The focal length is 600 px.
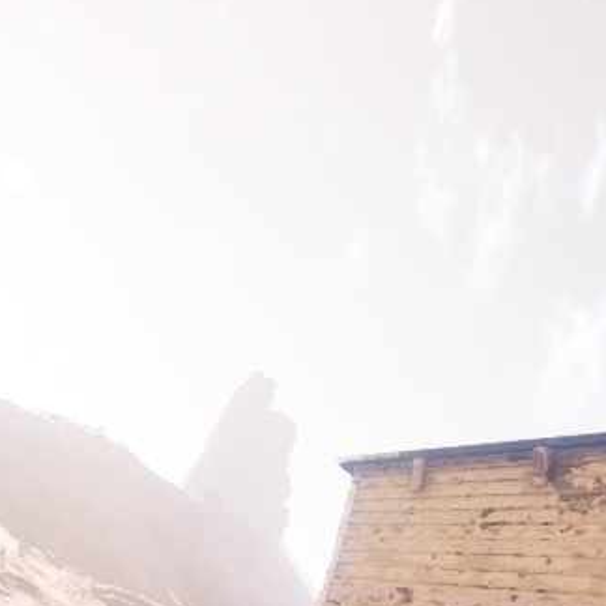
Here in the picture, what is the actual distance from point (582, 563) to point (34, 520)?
36558 mm

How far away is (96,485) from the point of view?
46.2 m

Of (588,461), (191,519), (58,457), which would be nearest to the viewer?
(588,461)

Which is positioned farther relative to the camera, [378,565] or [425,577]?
[378,565]

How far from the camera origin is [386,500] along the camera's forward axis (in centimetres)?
871

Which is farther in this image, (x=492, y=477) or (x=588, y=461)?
(x=492, y=477)

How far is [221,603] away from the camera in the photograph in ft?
189

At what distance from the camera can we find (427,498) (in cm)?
829

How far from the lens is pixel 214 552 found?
6474 centimetres

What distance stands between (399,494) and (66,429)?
4731cm

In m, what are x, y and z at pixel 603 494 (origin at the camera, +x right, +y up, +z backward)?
(3.58, -2.34, -6.88)

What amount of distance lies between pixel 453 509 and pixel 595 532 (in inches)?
73.3

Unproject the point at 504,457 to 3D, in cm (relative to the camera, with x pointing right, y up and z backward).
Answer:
(277, -220, -802)

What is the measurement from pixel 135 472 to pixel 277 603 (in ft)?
87.1

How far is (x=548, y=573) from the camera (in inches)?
257

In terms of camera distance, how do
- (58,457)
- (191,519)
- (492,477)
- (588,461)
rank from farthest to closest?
(191,519) → (58,457) → (492,477) → (588,461)

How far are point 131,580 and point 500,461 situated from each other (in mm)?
40291

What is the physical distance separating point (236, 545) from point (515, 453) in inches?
2796

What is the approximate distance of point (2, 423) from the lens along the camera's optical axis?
4456cm

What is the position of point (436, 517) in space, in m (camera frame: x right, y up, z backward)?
(1.87, -3.05, -7.96)

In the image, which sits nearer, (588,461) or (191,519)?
(588,461)

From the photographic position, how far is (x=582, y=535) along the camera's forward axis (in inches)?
261

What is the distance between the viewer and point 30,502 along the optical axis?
36914mm
